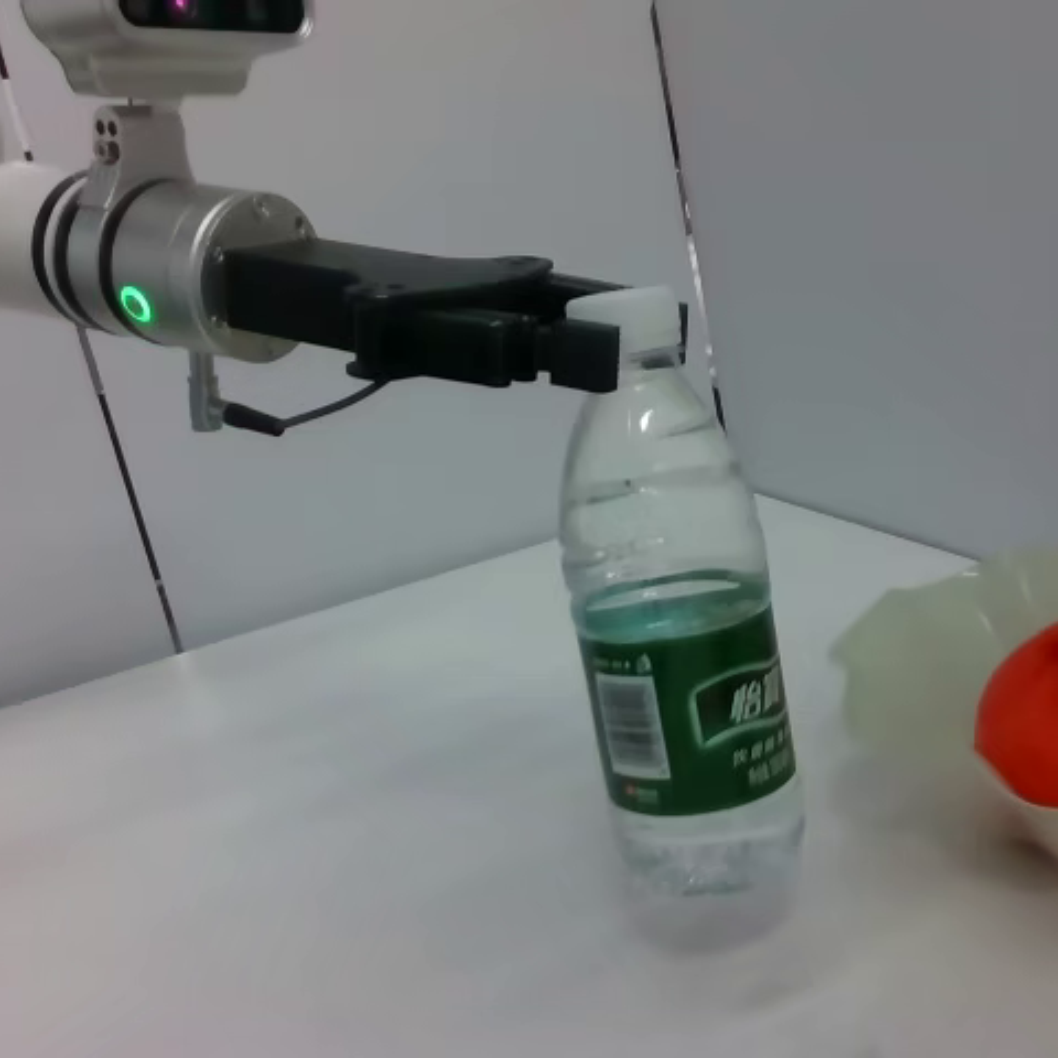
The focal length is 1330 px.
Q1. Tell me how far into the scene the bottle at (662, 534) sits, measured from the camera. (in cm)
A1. 40.8 cm

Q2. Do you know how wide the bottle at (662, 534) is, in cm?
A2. 6.3 cm

